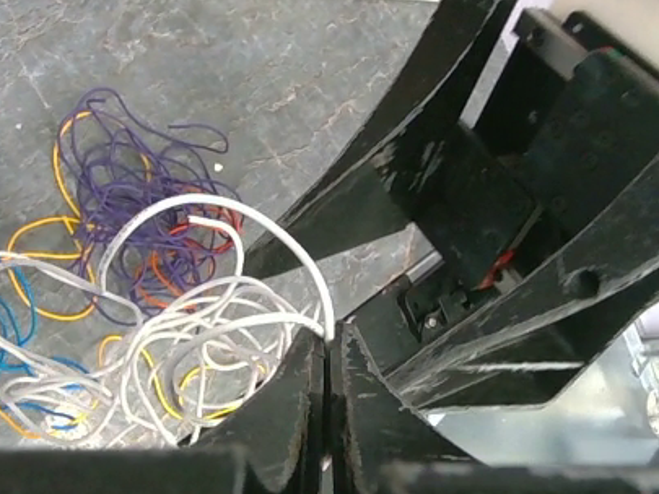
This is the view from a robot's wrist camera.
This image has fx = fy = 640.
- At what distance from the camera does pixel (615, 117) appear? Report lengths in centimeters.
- 17.9 centimeters
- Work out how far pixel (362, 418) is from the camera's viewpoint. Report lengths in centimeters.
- 9.0 centimeters
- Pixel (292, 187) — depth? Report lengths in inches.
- 20.0 inches
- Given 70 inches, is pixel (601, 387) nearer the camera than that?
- yes
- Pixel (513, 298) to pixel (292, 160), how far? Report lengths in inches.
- 14.0 inches
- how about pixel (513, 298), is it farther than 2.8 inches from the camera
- yes
